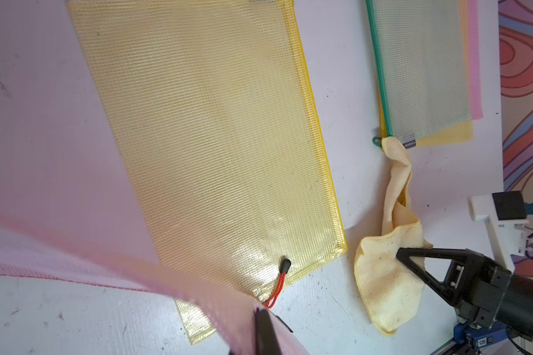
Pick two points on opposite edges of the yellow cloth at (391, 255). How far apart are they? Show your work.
True size ~ 24.0 cm
Edges: (378, 329), (409, 160)
Size in the image = sqrt((409 - 378)**2 + (329 - 160)**2) = 172 px
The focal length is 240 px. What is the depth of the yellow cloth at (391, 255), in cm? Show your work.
Distance = focal length * true size / size in the image = 240 * 24.0 / 172 = 33.5 cm
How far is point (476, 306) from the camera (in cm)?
26.9
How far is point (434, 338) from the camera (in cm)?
45.5
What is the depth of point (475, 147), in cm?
46.8
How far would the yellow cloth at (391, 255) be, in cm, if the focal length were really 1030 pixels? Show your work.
Distance = focal length * true size / size in the image = 1030 * 24.0 / 172 = 143.7 cm
